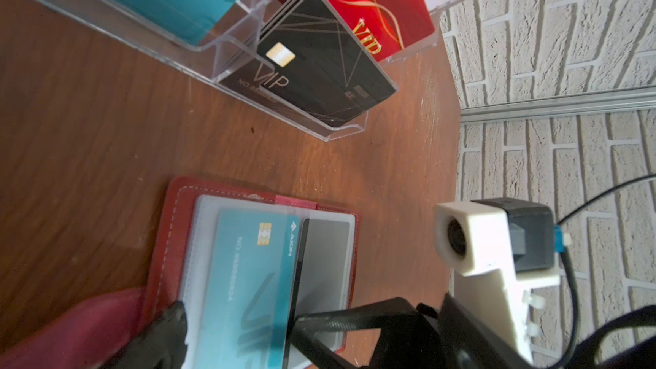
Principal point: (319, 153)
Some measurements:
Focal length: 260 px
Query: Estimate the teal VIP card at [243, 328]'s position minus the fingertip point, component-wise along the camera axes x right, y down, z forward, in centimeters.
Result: (-3.3, 2.2, 2.9)
